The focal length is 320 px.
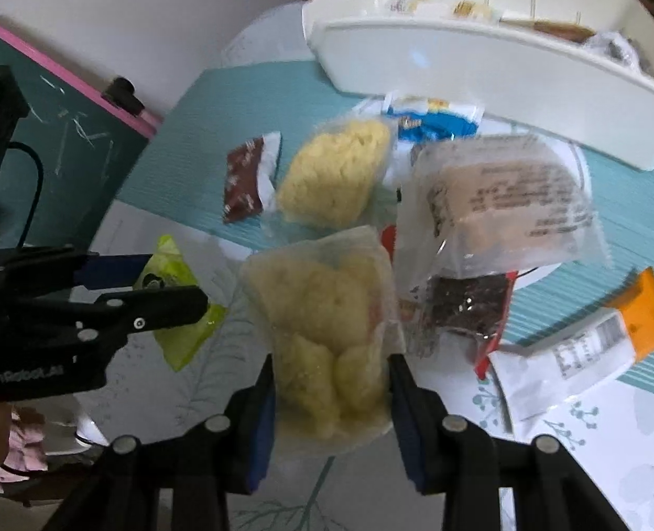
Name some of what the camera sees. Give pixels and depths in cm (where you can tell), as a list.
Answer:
- clear labelled bag [501, 197]
- teal mat [648, 191]
- brown wrapper [244, 181]: 24.3 cm
- blue pack [433, 121]: 20.0 cm
- orange-ended bar [590, 338]: 12.1 cm
- yellow noodle-like bag [334, 176]: 18.2 cm

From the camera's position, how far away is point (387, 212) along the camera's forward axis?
0.205 meters

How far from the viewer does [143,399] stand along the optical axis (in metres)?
0.219

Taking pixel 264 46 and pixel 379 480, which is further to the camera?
pixel 264 46

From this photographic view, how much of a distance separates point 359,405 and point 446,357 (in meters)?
0.077

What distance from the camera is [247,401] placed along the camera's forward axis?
8.5cm

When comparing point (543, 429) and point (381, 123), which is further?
point (381, 123)

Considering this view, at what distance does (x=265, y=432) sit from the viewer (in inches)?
3.16

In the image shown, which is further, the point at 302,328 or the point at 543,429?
the point at 543,429

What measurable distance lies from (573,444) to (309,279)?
0.559ft

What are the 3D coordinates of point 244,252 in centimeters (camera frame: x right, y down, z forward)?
(-6.1, -1.0, 23.3)

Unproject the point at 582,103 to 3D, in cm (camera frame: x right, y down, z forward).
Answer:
(16.7, -11.0, 14.1)

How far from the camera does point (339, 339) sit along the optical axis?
10.4 cm

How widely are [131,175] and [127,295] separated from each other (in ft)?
1.028

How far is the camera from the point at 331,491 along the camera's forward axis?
0.153 m

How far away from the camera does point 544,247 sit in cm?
12.6

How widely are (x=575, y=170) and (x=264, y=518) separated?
0.320 metres

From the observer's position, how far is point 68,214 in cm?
47.1
